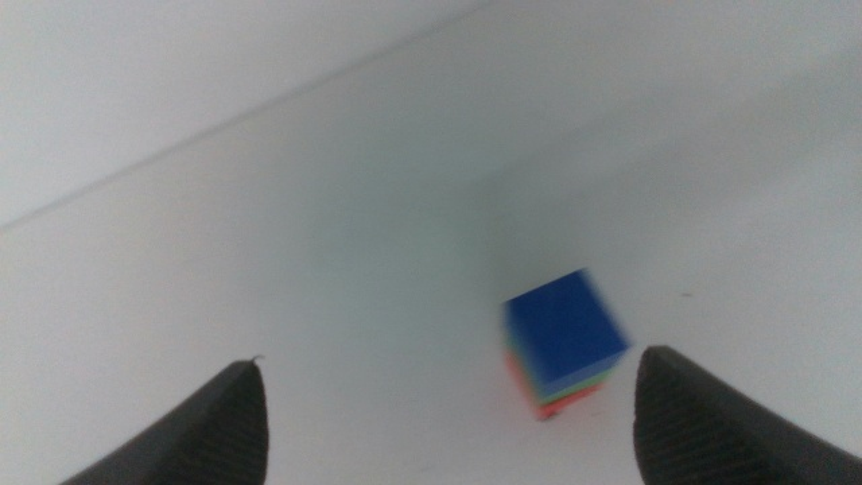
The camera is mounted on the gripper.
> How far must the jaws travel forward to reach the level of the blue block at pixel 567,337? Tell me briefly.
183 mm ahead.
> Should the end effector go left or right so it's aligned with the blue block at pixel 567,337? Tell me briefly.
My answer: right.
